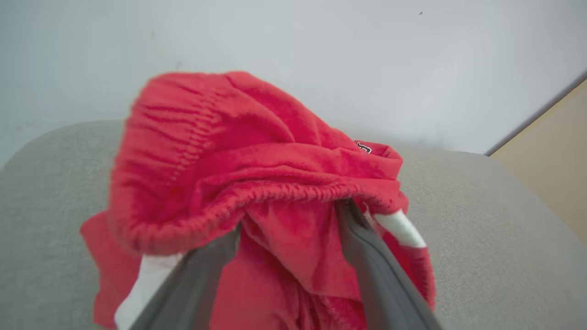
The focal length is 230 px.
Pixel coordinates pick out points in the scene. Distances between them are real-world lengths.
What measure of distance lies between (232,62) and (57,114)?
10.93 inches

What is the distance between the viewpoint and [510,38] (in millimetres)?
412

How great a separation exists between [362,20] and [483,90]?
0.393 m

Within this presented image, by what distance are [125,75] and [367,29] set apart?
36.7cm

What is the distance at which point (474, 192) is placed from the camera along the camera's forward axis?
0.321 metres

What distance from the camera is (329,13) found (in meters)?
0.313

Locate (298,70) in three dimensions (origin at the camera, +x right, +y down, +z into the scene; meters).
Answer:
(0.012, -0.188, 0.369)

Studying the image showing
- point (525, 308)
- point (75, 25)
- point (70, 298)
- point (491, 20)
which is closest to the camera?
point (70, 298)

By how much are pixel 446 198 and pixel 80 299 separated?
0.371 metres

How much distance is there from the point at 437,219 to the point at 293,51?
30.8 cm

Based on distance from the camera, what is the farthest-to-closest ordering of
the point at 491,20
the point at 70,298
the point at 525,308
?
the point at 491,20 > the point at 525,308 > the point at 70,298

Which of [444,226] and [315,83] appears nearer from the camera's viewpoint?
[444,226]

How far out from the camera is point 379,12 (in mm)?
327

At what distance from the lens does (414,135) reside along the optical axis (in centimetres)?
57.8

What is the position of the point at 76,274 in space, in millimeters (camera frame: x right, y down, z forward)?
(-139, 59, 139)

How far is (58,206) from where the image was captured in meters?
0.170

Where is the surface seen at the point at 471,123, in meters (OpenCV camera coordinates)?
(0.498, -0.168, 0.600)

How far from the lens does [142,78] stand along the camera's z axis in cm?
31.9

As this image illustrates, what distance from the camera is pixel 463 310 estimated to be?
18.1 centimetres

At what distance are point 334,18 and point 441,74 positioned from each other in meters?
0.274

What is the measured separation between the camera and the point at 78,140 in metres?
0.218

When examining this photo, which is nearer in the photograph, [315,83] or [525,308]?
[525,308]

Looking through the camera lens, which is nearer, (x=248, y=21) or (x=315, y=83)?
(x=248, y=21)
